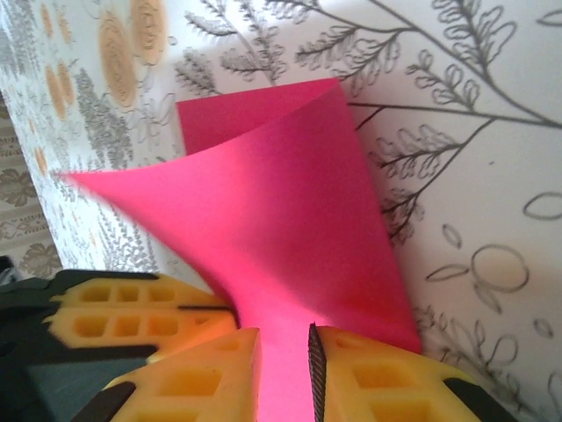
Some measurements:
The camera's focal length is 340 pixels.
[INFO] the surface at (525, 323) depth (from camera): 6.0 cm
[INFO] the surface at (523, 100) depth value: 5.1 cm
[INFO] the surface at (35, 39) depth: 26.1 cm
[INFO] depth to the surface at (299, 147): 6.7 cm
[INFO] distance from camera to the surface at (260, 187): 7.2 cm
